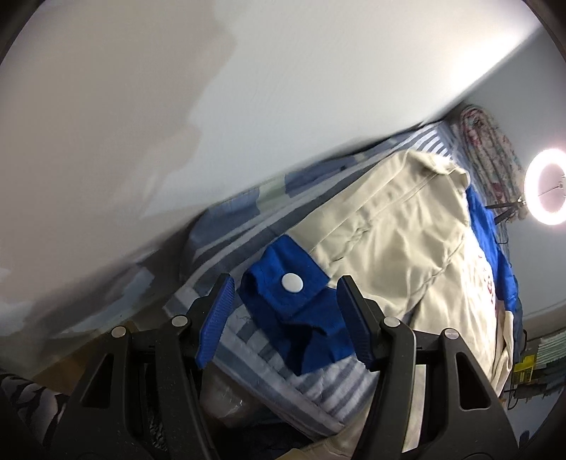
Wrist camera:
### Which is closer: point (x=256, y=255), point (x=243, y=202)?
point (x=256, y=255)

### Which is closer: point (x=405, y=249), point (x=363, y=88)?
point (x=363, y=88)

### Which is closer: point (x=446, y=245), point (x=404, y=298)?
point (x=404, y=298)

